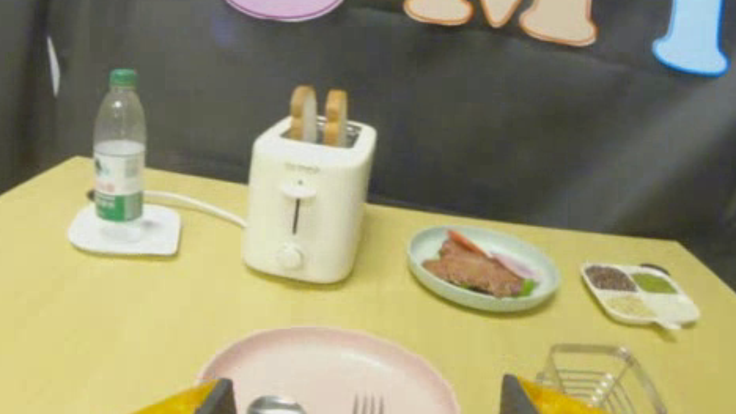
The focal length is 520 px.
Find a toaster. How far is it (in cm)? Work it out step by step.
Location: (307, 175)
Edges: (249, 189), (364, 207)
Size in pixels = sqrt((364 - 249)^2 + (207 - 189)^2) = 116 px
Real size: about 12.1 cm
Distance = focal length * real size / size in pixels = 520 * 12.1 / 116 = 54.2 cm
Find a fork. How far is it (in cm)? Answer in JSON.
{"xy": [370, 406], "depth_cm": 37.2}
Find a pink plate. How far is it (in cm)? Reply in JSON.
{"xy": [313, 364], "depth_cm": 41.2}
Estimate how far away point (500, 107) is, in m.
0.886
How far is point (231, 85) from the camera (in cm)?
88.7
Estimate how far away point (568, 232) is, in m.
0.866
